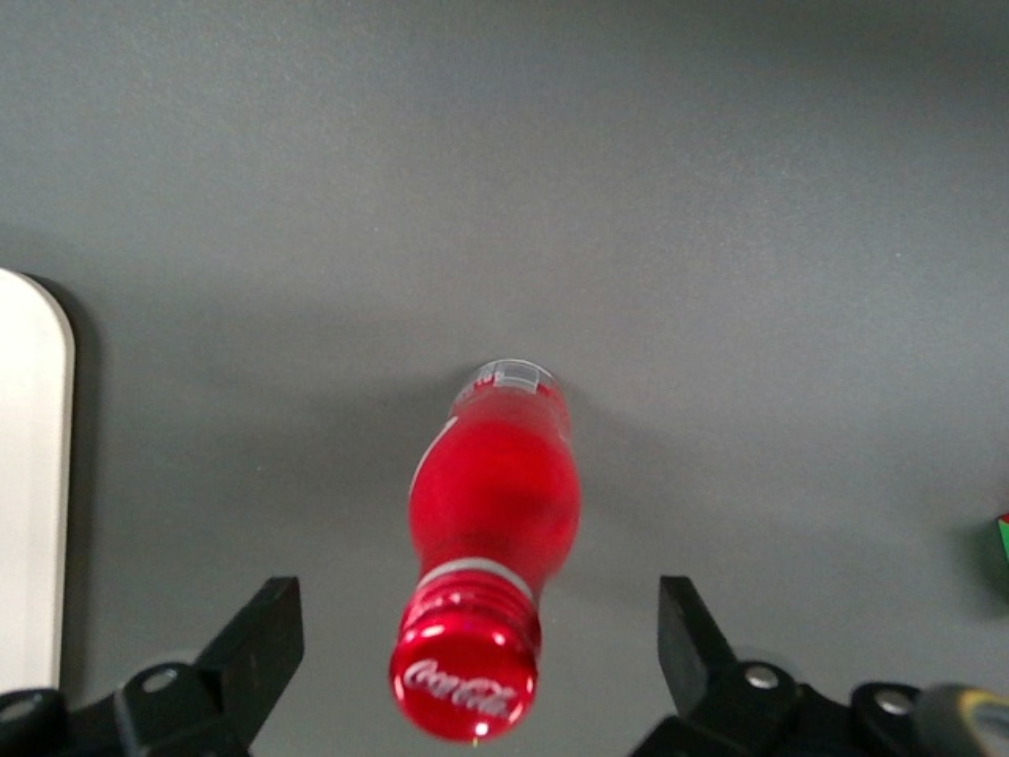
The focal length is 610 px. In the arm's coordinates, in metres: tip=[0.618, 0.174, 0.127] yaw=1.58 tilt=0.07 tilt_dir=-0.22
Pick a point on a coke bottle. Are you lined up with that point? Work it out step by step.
Coke bottle: at (491, 551)
Spot straight below the gripper: (473, 588)
Gap right in the image ≈ 0.006 m
Gap up in the image ≈ 0.020 m
Image right, in the arm's axes = (cos(yaw), sin(yaw)) = (cos(1.58), sin(1.58)) = (-0.009, 1.000)
Image up, in the arm's axes = (-sin(yaw), cos(yaw)) = (-1.000, -0.009)
Move = gap right × image right + gap up × image up = 0.006 × (-0.009, 1.000) + 0.020 × (-1.000, -0.009) = (-0.020, 0.006) m
New position = tip + move = (0.618, 0.174) + (-0.020, 0.006) = (0.598, 0.180) m
Length of the move = √((-0.020)² + 0.006²) = 0.021 m
Lined up (within 0.02 m)? 0.021 ≥ 0.02, so no
